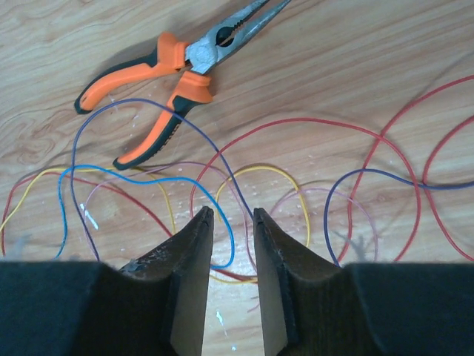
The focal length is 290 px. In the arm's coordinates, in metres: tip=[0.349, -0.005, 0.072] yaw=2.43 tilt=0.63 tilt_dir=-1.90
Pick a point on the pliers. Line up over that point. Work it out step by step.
Pliers: pixel (173, 55)
Spot straight below the gripper: (247, 181)
Error right in the picture: about -0.041 m
Error up in the picture: about 0.081 m
Picture right, in the arm's axes = (cos(yaw), sin(yaw)) = (cos(2.43), sin(2.43)) = (-0.757, 0.653)
Picture up, in the arm's axes = (-sin(yaw), cos(yaw)) = (-0.653, -0.757)
Move = error right * picture right + error up * picture up = -0.041 * (-0.757, 0.653) + 0.081 * (-0.653, -0.757) = (-0.022, -0.088) m
Goal = tip + move = (0.349, -0.005) + (-0.022, -0.088) = (0.327, -0.093) m
Length of the move = sqrt((-0.022)^2 + (-0.088)^2) = 0.091 m
Lined up to begin with (within 0.02 m)? 0.091 >= 0.02, so no
